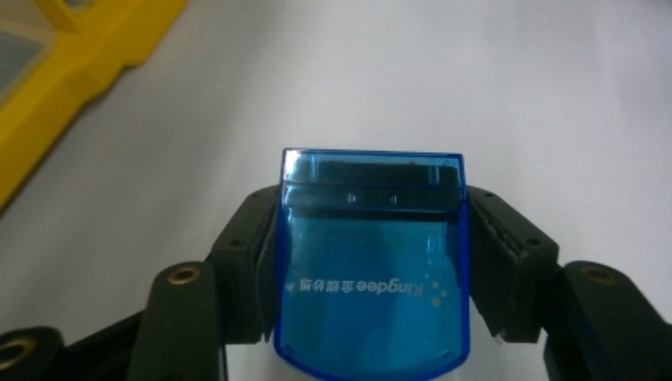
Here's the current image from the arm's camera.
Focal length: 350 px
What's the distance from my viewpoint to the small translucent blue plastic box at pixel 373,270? The camera is separated from the small translucent blue plastic box at pixel 373,270 by 7.8 centimeters.
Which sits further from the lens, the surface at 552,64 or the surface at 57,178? Of the surface at 57,178 and the surface at 552,64, the more remote from the camera is the surface at 552,64.
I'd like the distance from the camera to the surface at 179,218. The depth of the surface at 179,218 is 13.4 centimeters.
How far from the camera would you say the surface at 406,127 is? The distance from the camera to the surface at 406,127 is 15.8 centimeters.
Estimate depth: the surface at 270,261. The camera depth at the surface at 270,261 is 7.6 centimeters.
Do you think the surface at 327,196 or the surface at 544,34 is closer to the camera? Weighing the surface at 327,196 against the surface at 544,34 for camera distance, the nearer is the surface at 327,196.
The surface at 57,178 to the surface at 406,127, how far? The surface at 406,127 lies at a distance from the surface at 57,178 of about 14.8 centimeters.
